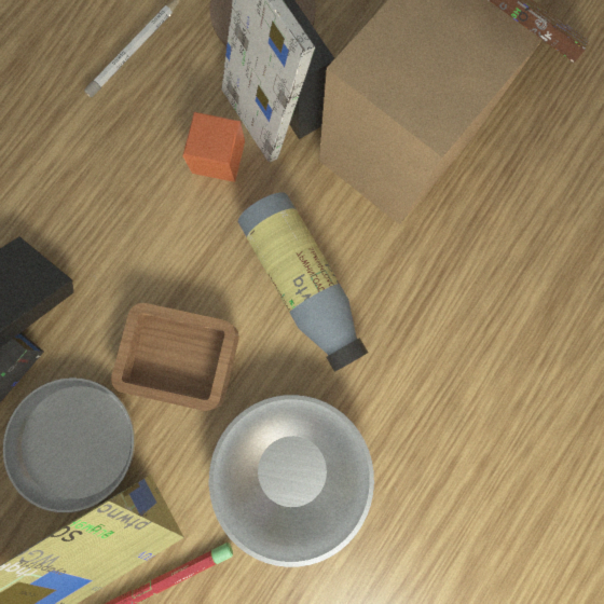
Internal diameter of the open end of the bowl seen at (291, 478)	112 mm
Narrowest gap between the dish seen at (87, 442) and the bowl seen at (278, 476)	63 mm
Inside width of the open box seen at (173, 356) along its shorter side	54 mm
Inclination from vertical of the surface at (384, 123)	0 degrees
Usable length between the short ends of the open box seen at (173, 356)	68 mm
